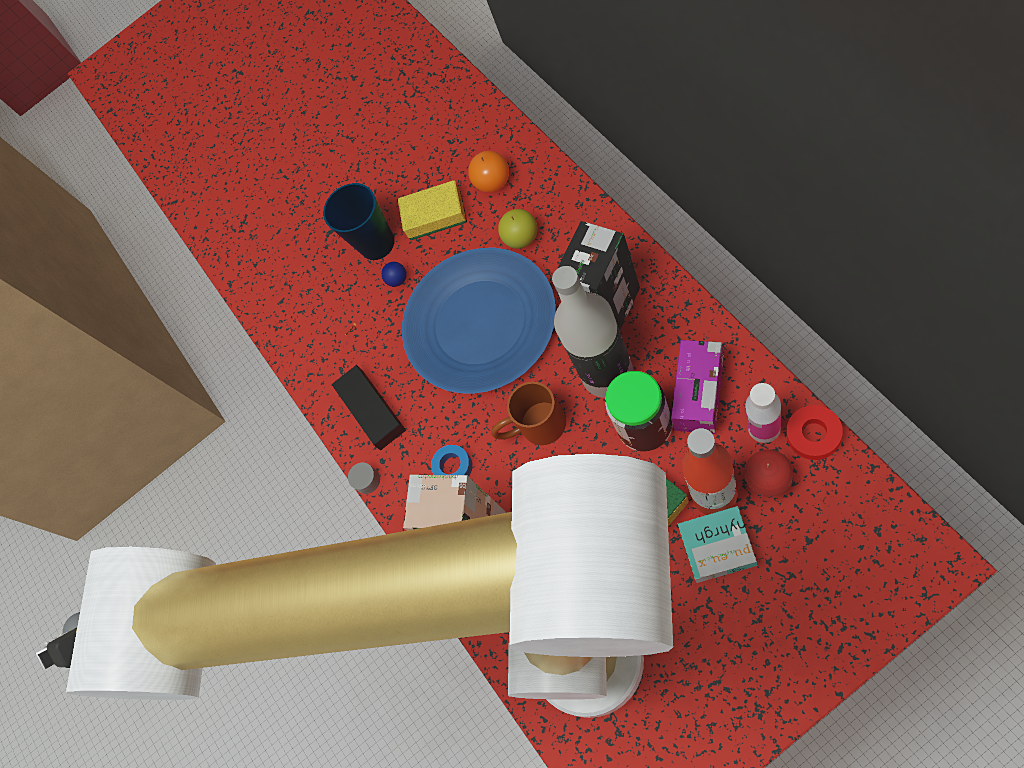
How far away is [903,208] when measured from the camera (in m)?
1.42

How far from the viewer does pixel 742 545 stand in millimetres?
1243

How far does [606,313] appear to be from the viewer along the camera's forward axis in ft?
4.00

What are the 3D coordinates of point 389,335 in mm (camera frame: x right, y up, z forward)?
(-192, 76, 1524)

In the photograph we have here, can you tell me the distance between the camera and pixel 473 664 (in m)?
2.03

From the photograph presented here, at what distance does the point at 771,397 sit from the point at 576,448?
29.8 centimetres

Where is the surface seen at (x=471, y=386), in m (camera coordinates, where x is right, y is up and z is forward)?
(-0.060, -0.004, 1.439)

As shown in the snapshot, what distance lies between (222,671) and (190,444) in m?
0.56

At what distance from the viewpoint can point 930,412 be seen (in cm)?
186.8

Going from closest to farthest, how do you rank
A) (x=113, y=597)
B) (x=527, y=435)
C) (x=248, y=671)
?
(x=113, y=597) < (x=527, y=435) < (x=248, y=671)

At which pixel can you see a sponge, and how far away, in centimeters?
(432,210), 154.8 centimeters

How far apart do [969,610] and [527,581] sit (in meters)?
1.50

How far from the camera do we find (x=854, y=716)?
1818mm

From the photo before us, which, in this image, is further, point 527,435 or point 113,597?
point 527,435

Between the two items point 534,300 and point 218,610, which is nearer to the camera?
point 218,610

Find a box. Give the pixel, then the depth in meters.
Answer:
[604,266], 1.286 meters

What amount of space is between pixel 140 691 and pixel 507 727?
128.8 centimetres

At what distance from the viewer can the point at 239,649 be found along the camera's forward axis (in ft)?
2.54

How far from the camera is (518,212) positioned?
4.865 ft
